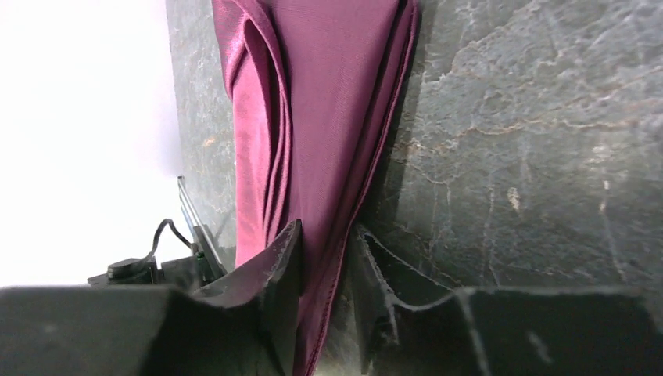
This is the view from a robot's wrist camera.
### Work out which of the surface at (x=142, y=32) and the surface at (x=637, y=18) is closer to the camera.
Checking the surface at (x=142, y=32) against the surface at (x=637, y=18), the one with less depth is the surface at (x=637, y=18).

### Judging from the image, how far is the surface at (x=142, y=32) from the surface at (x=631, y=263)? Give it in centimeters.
The surface at (x=631, y=263) lies at a distance from the surface at (x=142, y=32) of about 72.7 centimetres.

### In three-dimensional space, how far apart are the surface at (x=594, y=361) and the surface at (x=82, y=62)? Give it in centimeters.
Straight-line distance, the surface at (x=594, y=361) to the surface at (x=82, y=62): 74.2 centimetres.

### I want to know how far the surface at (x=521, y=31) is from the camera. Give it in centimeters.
Looking through the camera, the surface at (x=521, y=31) is about 8.1 centimetres away.

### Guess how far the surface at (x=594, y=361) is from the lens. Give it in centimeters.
The distance between the lens and the surface at (x=594, y=361) is 3.0 centimetres.

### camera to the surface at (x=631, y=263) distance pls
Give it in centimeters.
The z-distance from the camera to the surface at (x=631, y=263) is 6.8 centimetres.

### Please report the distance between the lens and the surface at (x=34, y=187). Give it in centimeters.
In camera coordinates, the surface at (x=34, y=187) has a depth of 60.2 centimetres.

